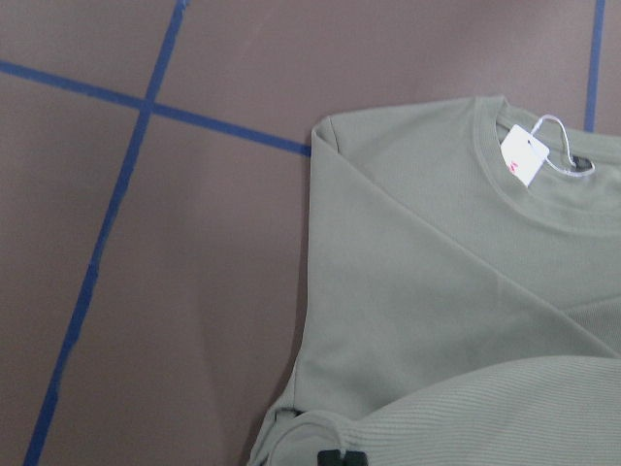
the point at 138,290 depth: 14.0 inches
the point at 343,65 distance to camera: 16.3 inches
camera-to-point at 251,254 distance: 14.6 inches
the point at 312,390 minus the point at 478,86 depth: -2.8 inches
